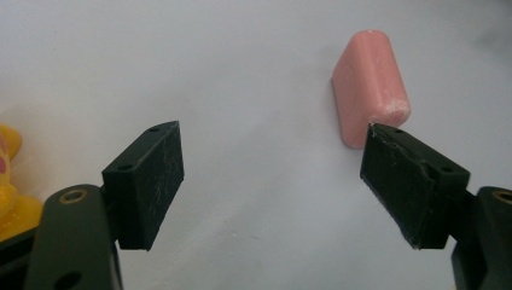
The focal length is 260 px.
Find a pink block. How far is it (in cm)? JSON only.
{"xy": [368, 87], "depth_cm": 17.3}
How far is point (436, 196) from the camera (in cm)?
7.0
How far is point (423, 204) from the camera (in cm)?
7.3
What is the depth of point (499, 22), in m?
0.290
